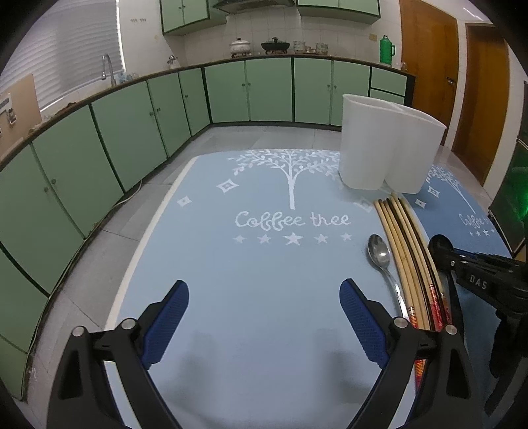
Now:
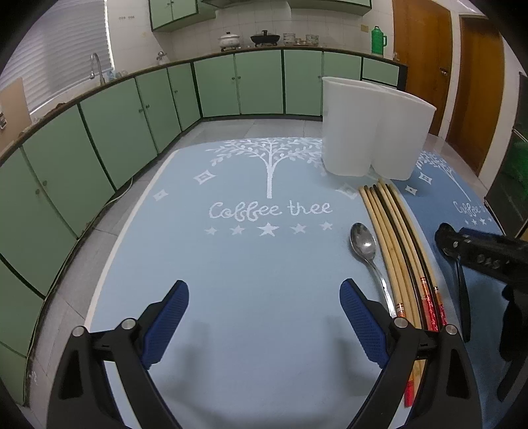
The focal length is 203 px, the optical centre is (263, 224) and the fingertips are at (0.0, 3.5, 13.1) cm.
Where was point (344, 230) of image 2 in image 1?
[363, 241]
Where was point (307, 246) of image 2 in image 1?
[328, 255]
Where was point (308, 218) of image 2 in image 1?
[329, 229]
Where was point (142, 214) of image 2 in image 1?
[166, 220]
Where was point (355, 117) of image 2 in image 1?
[374, 136]
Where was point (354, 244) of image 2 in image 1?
[372, 254]
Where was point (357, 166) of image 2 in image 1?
[373, 181]
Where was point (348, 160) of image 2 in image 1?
[365, 175]
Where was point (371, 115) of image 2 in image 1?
[388, 134]
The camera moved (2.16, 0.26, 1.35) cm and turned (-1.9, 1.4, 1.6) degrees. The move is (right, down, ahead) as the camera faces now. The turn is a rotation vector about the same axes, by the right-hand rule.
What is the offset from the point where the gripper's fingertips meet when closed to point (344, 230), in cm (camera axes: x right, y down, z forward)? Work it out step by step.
Match in image 1: (363, 241)
Lens distortion: too large to triangulate
Depth: about 18.7 cm
Right of the camera: about 7.9 cm
Down from the camera: about 0.6 cm
From the fingertips = (right, down, depth) - fingertips = (7.9, 0.6, 18.7) - (0.0, 3.5, 13.1) = (7.9, -2.9, 5.6) cm
Would closing now pinch that exact spot? no
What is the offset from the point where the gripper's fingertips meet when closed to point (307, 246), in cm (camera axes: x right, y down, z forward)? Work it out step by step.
Match in image 1: (328, 255)
Lens distortion: too large to triangulate
Depth: about 17.8 cm
Right of the camera = (x - centre x) * depth / focal length = (307 - 263) * 17.8 / 203 = 3.9 cm
Down from the camera = (y - centre y) * depth / focal length = (246 - 224) * 17.8 / 203 = 1.9 cm
From the fingertips = (right, down, depth) - fingertips = (3.9, 1.9, 17.8) - (0.0, 3.5, 13.1) = (3.9, -1.6, 4.7) cm
Would closing now pinch that exact spot? no
